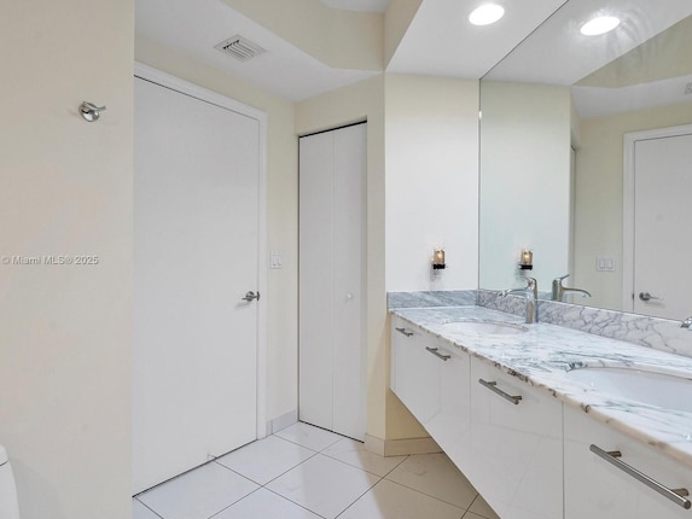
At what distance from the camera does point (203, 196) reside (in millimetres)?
1953

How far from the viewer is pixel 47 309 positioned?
1.00 metres

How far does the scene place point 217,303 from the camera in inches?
80.0

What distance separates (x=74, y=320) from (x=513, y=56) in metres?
2.41

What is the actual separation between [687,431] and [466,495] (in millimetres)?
1395

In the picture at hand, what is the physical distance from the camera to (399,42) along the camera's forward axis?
1.85 m

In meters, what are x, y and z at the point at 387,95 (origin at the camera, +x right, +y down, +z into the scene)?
(0.24, -0.97, 2.09)

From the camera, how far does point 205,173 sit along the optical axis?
196 cm

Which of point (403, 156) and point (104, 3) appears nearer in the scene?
point (104, 3)

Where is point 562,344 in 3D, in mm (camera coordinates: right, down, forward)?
(772, 306, 1287)

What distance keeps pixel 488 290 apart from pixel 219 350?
5.47 feet

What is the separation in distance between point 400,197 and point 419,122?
1.54 ft

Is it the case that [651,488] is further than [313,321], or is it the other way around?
[313,321]

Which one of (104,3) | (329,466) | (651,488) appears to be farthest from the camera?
(329,466)

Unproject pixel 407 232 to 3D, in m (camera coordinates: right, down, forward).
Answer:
(0.36, -0.16, 2.11)

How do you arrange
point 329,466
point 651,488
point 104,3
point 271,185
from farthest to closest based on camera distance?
1. point 271,185
2. point 329,466
3. point 104,3
4. point 651,488

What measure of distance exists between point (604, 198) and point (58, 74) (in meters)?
2.02

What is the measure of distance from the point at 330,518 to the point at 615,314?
1469 mm

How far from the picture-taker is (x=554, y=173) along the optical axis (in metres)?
1.85

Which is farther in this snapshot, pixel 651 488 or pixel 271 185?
pixel 271 185

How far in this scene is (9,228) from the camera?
0.93 meters

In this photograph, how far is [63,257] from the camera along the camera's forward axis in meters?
1.03

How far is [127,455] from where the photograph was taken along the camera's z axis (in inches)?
45.9
